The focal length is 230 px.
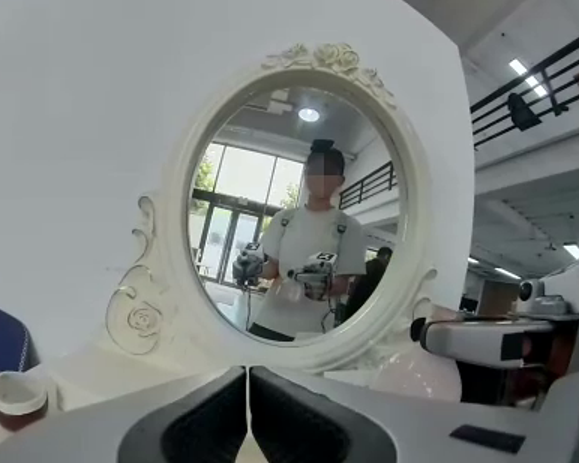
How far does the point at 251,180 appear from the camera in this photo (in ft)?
1.45

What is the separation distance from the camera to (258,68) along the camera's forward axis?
0.41 meters

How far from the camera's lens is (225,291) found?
0.41 m

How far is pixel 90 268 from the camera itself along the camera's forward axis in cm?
32.7

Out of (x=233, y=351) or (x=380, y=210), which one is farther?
(x=380, y=210)

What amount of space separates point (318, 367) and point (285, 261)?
213mm

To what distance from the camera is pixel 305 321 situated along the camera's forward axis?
0.43m

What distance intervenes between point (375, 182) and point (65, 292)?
69.6 centimetres

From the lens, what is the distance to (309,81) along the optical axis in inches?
17.78

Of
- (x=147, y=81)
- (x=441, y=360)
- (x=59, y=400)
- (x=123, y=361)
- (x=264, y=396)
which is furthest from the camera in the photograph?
(x=147, y=81)

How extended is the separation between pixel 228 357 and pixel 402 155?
0.54 meters

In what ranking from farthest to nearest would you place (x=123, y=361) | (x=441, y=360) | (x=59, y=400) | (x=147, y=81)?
(x=147, y=81) > (x=123, y=361) > (x=59, y=400) > (x=441, y=360)

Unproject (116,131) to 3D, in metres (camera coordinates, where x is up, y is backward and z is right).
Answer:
(0.218, -0.362, -0.339)

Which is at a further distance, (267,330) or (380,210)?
(380,210)

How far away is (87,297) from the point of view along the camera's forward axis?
0.32 metres

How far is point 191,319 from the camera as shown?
0.35m

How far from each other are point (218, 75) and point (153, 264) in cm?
40.0

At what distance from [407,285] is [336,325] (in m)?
0.16

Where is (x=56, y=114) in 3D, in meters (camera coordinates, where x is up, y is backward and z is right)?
(0.304, -0.337, -0.525)

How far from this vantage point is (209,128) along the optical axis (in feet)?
1.29

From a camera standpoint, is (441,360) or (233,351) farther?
(233,351)

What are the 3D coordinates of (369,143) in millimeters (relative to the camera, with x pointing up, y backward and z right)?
(192, -486, 177)

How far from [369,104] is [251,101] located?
24.9 cm
